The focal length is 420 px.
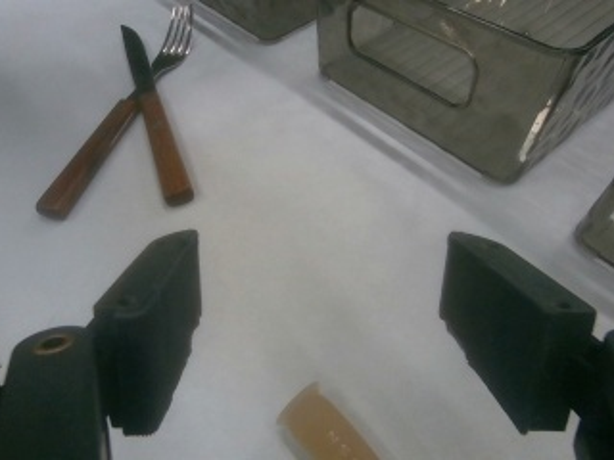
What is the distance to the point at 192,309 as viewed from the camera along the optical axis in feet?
0.303

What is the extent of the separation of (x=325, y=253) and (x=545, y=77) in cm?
11.8

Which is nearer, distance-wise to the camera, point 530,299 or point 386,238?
point 530,299

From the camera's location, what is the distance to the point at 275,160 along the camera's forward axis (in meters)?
0.243

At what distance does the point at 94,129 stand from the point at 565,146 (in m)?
0.286

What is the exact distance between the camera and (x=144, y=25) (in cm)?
34.4

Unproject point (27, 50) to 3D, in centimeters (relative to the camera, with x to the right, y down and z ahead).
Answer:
(-23.1, -14.9, 33.0)

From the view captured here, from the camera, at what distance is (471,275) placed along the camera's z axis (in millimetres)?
91

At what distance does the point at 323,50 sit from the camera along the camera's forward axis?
0.271 meters

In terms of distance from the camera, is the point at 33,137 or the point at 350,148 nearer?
the point at 350,148

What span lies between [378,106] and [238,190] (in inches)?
4.05

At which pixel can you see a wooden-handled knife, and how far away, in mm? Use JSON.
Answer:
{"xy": [150, 115], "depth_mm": 257}

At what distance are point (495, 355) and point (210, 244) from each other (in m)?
0.154

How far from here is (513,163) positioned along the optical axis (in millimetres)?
211

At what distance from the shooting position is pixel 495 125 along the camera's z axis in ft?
0.658

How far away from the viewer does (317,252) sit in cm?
20.5

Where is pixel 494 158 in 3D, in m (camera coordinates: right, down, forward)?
(0.093, -0.036, 0.214)

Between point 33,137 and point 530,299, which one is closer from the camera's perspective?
point 530,299

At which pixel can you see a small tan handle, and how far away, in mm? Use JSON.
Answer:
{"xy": [323, 426], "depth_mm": 145}
